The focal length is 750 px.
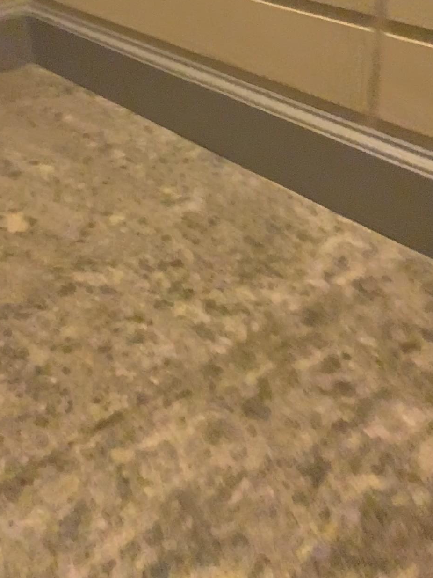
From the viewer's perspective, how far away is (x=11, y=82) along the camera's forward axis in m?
3.53

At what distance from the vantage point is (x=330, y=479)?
161cm

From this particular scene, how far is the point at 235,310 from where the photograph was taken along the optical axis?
2076 millimetres

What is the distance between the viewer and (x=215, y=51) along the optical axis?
2.71 metres

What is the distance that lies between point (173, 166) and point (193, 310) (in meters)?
0.86

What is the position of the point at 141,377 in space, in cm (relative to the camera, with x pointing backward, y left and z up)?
(-188, 19, -22)

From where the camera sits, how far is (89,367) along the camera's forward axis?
1.91 metres

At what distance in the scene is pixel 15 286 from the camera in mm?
2187

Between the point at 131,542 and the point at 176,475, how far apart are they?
18cm

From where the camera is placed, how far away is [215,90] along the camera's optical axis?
8.97ft

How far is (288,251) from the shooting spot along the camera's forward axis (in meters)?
2.31

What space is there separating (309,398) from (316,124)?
1007mm

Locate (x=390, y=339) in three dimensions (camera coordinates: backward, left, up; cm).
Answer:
(-197, -45, -13)

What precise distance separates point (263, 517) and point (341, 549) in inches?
6.2

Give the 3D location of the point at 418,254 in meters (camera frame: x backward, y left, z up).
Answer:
(-2.27, -0.61, 0.10)

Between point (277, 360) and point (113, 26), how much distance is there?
189cm

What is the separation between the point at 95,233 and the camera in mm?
2400
